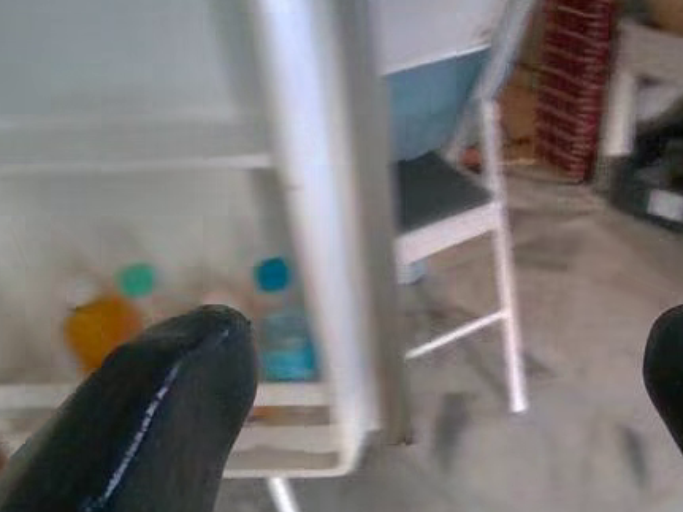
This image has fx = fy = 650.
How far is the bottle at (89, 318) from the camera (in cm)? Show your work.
True size ≈ 6.1 cm
Endpoints: (64, 340), (117, 296)
Size in the image = sqrt((117 - 64)^2 + (340 - 296)^2) = 69 px
Depth = focal length * true size / size in the image = 650 * 6.1 / 69 = 57.5 cm
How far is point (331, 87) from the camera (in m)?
0.458
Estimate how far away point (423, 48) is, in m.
0.693
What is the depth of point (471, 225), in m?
0.846
